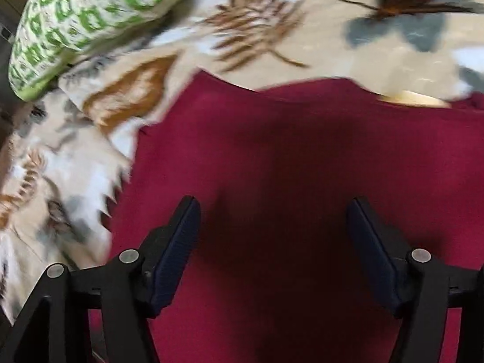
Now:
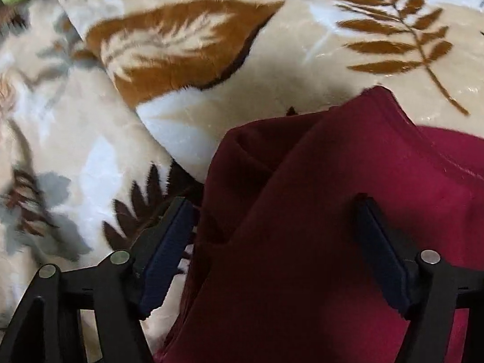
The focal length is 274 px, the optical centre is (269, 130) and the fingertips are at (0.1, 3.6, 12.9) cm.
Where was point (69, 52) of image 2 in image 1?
[74, 122]
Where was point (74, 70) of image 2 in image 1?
[79, 132]
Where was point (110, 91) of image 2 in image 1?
[98, 135]
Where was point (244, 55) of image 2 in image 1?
[162, 90]
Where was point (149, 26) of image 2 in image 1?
[116, 91]
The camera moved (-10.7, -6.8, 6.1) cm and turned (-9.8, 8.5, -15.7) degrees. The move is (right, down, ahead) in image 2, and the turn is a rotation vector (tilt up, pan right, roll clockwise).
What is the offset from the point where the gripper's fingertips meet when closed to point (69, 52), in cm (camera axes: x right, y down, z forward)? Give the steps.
Same point in image 1: (74, 122)
Lens distortion: too large to triangulate
Estimated depth ≈ 20.2 cm
Right of the camera ≈ -19.1 cm
Down from the camera ≈ -7.5 cm
Offset = (right, down, depth) - fingertips = (-19.1, -7.5, 20.2) - (0.1, 3.6, 12.9) = (-19.2, -11.1, 7.3) cm
Between the fingers? no
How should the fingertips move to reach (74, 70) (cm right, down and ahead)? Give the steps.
Same point in image 1: (79, 132)
Lens distortion: too large to triangulate
Estimated depth ≈ 19.2 cm
Right of the camera ≈ -17.2 cm
Down from the camera ≈ -5.3 cm
Offset = (right, down, depth) - fingertips = (-17.2, -5.3, 19.2) - (0.1, 3.6, 12.9) = (-17.3, -8.9, 6.3) cm
Between the fingers? no
